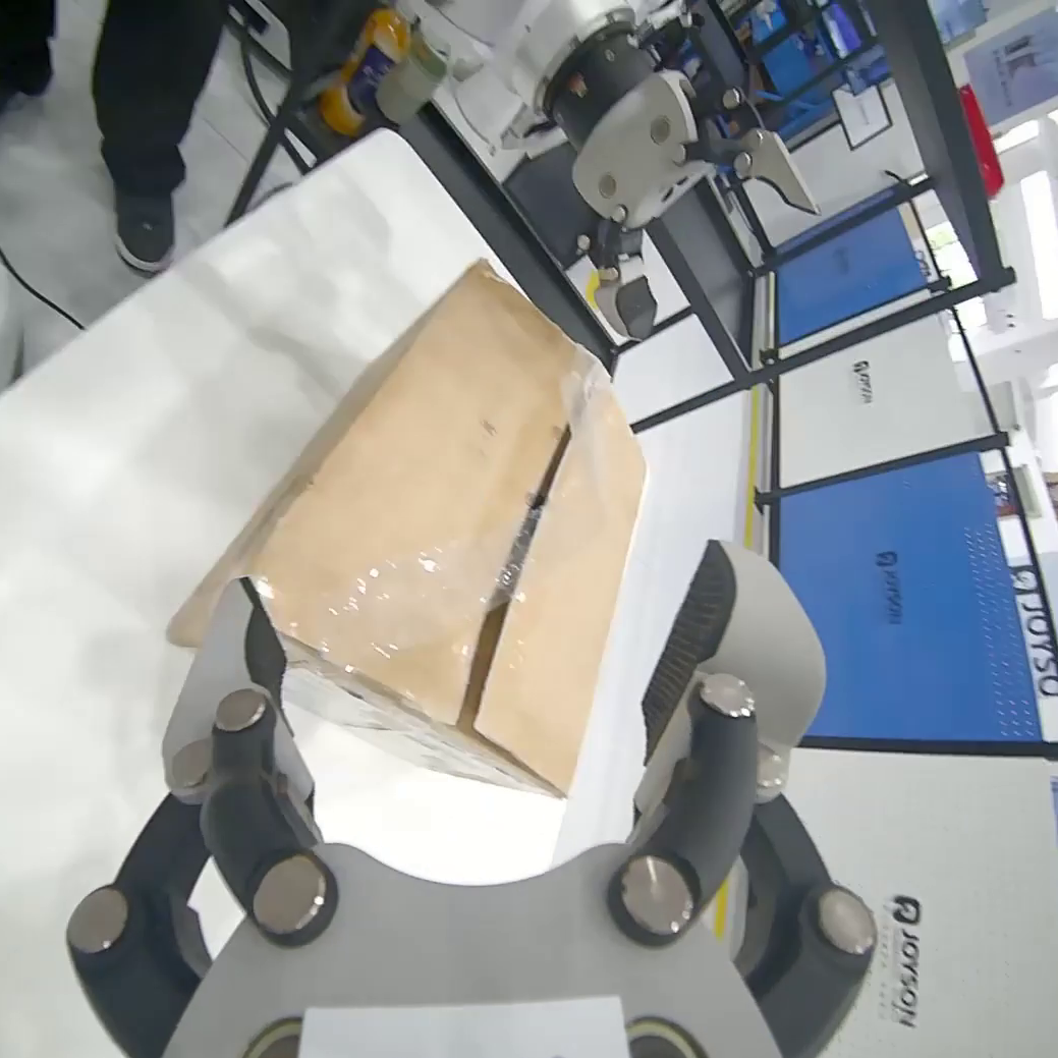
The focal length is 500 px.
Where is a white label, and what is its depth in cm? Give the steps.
Position in the image: (541, 1036)
Endpoints: (301, 1036), (625, 1036)
Apparent size = 625 - 301 = 324 px
Actual size ≈ 3.4 cm
Depth = focal length × actual size / apparent size = 500 × 3.4 / 324 = 5.2 cm
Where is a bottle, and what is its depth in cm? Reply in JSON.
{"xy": [383, 43], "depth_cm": 69.1}
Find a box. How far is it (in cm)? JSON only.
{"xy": [437, 558], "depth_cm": 28.0}
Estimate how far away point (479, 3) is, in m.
0.253
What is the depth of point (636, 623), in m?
1.705
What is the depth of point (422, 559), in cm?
27.4
